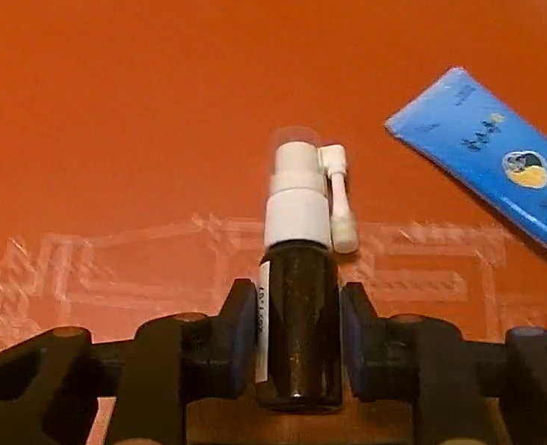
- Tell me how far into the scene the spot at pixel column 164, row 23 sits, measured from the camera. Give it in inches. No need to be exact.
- 9 inches
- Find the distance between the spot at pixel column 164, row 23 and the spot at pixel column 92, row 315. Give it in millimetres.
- 123 millimetres
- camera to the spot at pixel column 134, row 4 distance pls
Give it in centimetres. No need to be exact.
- 22 centimetres
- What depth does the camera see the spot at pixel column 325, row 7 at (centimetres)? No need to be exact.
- 22 centimetres
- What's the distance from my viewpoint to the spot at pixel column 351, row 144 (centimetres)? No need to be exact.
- 20 centimetres
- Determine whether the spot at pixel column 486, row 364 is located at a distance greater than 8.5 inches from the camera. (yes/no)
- No
